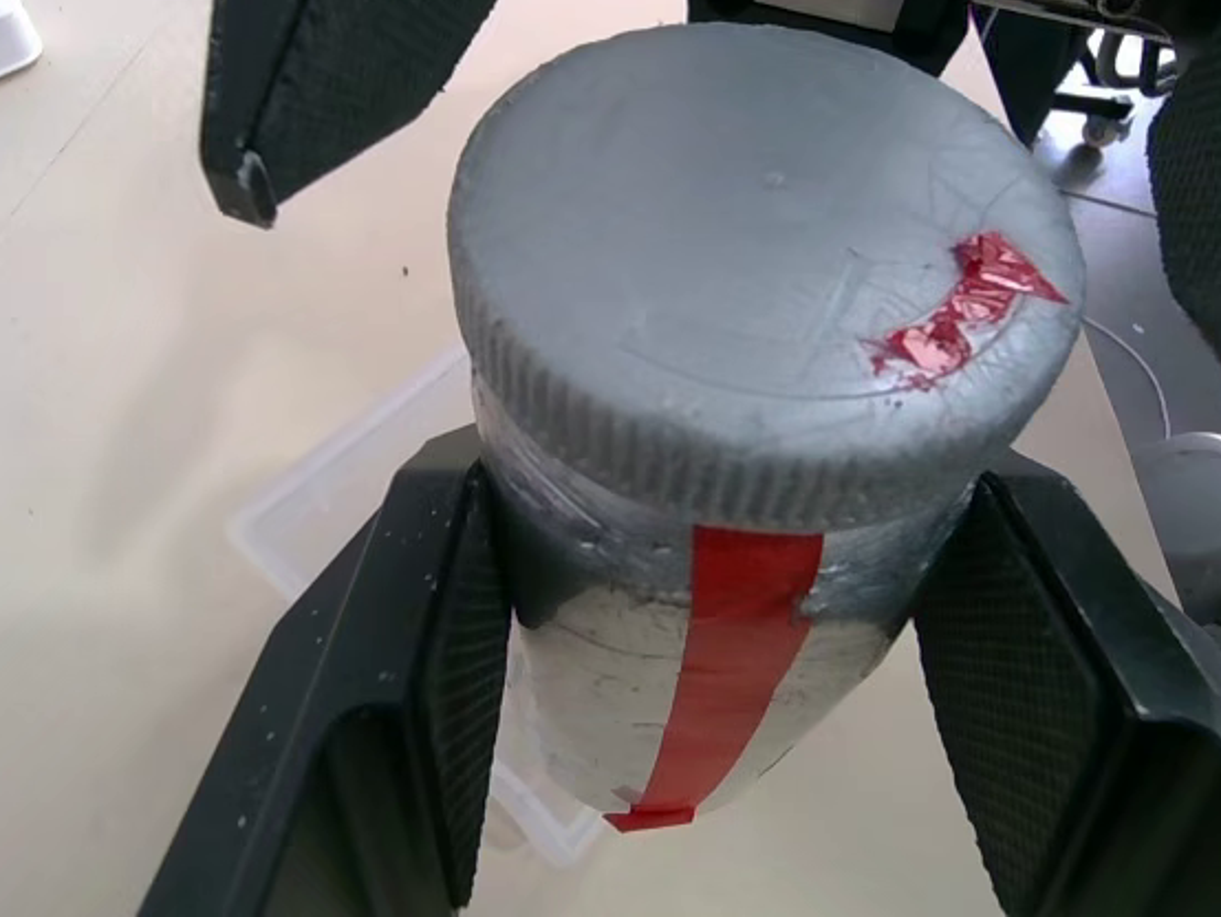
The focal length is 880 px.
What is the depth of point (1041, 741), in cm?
6.6
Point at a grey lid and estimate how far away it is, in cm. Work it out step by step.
Location: (697, 210)
Endpoints: (451, 253), (1079, 303)
Span in the image = sqrt((1079 - 451)^2 + (303 - 253)^2) = 630 px
Actual span ≈ 4.6 cm
Distance from the camera = focal length * actual span / span in the image = 880 * 4.6 / 630 = 6.4 cm
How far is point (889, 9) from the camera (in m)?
0.113
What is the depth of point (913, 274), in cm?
6.2
